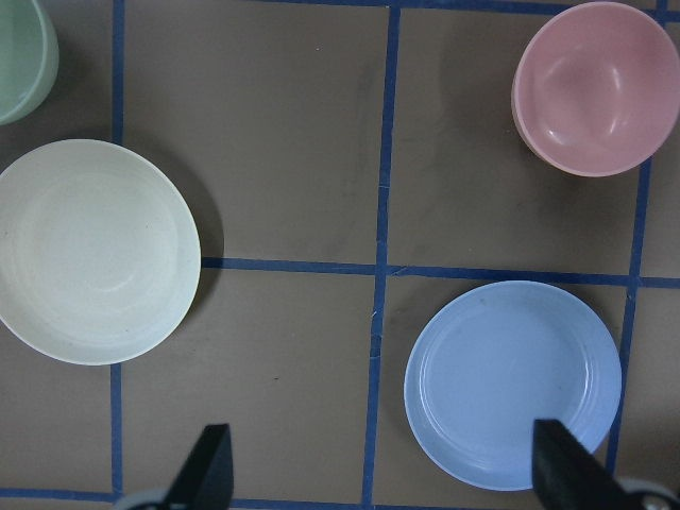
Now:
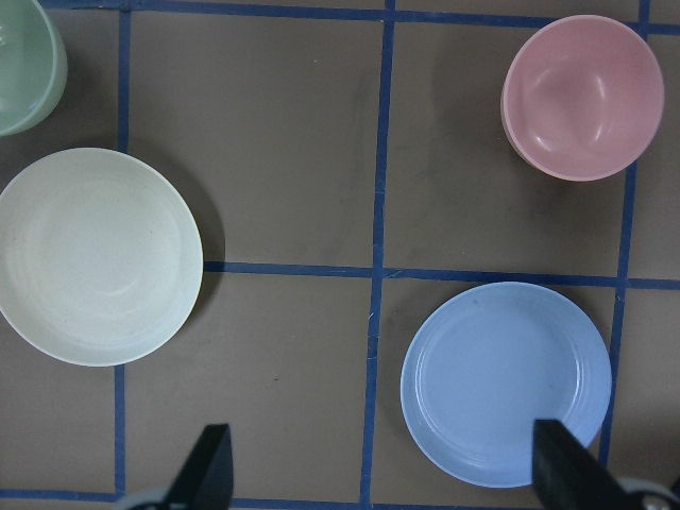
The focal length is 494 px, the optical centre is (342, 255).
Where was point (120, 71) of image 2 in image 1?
[114, 59]
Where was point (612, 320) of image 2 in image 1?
[623, 320]
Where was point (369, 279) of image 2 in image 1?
[372, 277]
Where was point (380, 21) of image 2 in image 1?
[386, 7]
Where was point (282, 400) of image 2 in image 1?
[282, 399]
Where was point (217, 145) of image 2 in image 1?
[215, 136]
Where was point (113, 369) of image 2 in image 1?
[109, 367]
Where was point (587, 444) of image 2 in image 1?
[594, 446]
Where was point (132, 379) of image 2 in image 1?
[129, 378]
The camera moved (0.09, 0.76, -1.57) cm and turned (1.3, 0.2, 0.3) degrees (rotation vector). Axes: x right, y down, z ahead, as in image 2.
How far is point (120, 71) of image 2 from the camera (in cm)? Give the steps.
Same point in image 1: (114, 59)
Lens distortion: small
With the camera's turn undone = (114, 59) rotated by (-1.3, -0.2, -0.3) degrees = (113, 73)
Shift in x = 113 - 120 = -7 px, too small to triangulate
Estimated depth ~ 46.2 cm
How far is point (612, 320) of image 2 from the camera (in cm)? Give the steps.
Same point in image 1: (623, 320)
Lens distortion: small
With the camera's turn undone = (623, 320) rotated by (-1.3, -0.2, -0.3) degrees = (622, 330)
Shift in x = 622 - 612 = 10 px
Pixels from centre = 622 - 342 = 280 px
Depth = (focal length * move right - pixels from centre * move ahead) / shift = (494 * 0.09 - 280 * (-1.57)) / 10 = (44.46 - (-439.6)) / 10 = 484.06 / 10 = 48.4 cm
